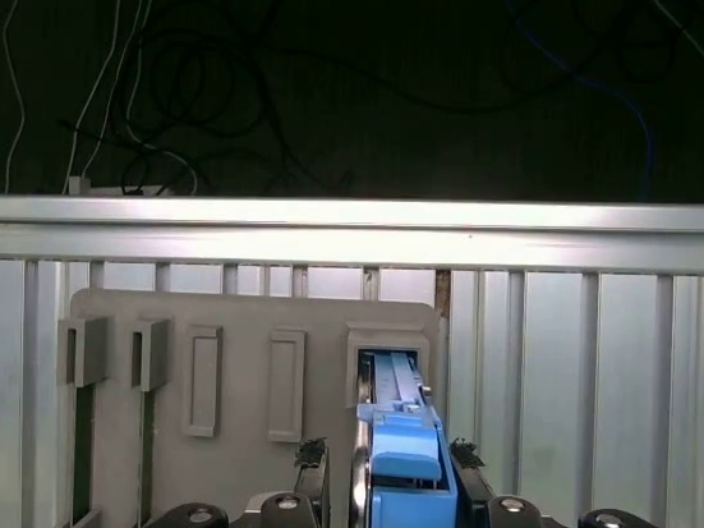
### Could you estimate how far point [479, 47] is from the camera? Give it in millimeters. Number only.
1096

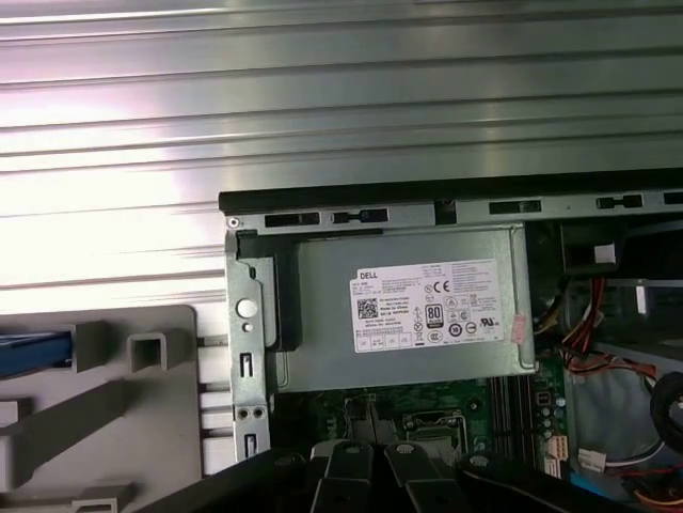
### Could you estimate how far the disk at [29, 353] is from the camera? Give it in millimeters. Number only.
281

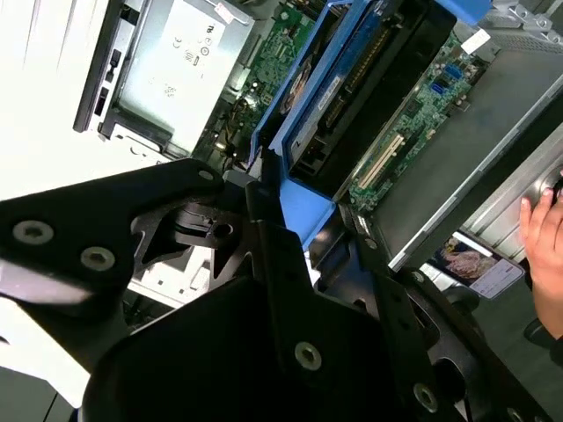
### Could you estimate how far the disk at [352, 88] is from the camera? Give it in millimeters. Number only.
132

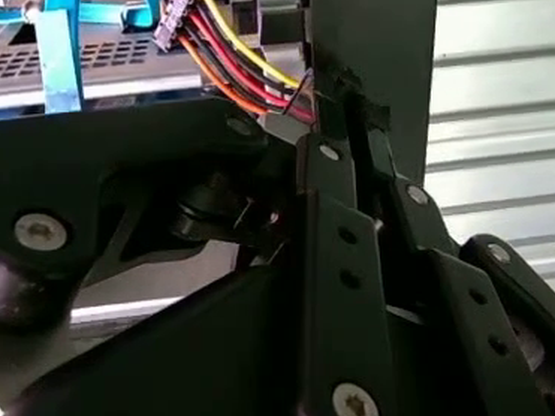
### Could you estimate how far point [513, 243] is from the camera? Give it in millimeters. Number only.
461

